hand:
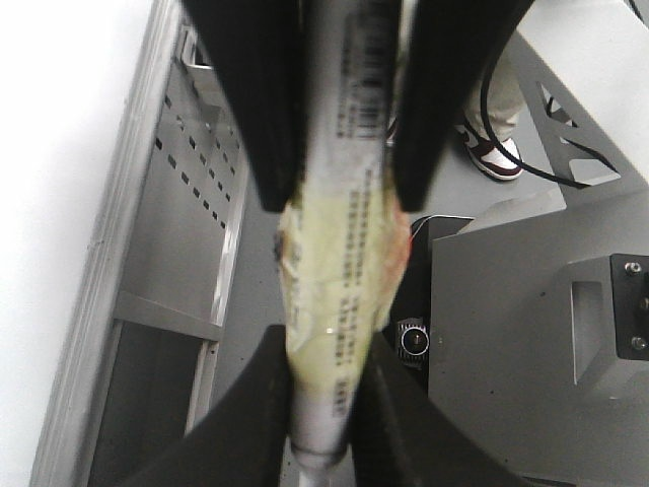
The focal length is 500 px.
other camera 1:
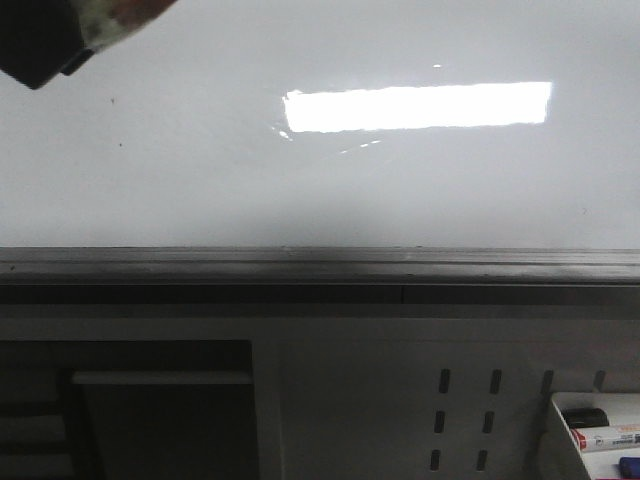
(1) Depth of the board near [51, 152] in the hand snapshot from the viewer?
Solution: 0.250 m
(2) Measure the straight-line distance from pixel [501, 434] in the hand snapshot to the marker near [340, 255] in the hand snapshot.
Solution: 0.628 m
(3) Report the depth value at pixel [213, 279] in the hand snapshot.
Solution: 0.640 m
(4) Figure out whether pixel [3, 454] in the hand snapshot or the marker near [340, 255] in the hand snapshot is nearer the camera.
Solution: the marker near [340, 255] in the hand snapshot
